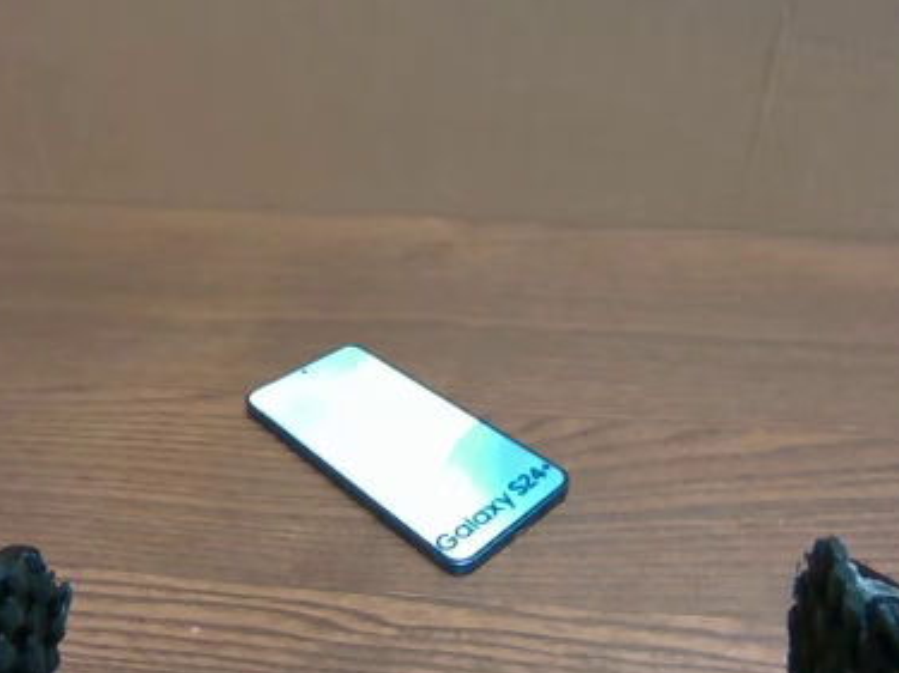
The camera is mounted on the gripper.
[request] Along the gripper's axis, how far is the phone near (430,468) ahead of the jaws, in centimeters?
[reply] Still 22 cm.
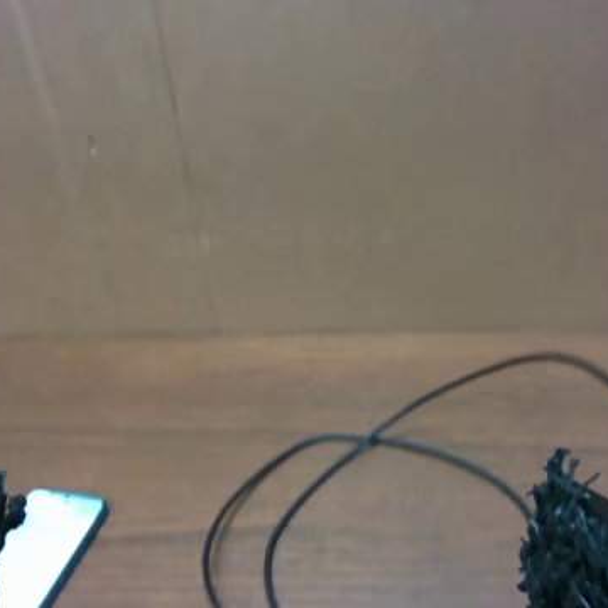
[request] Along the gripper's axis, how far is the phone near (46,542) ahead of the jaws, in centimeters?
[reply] Still 22 cm.
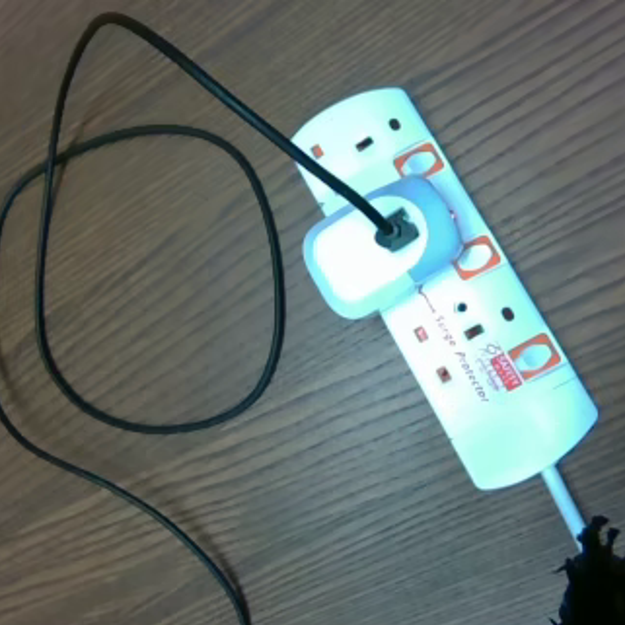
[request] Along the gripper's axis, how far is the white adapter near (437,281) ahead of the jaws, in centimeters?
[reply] Still 22 cm.
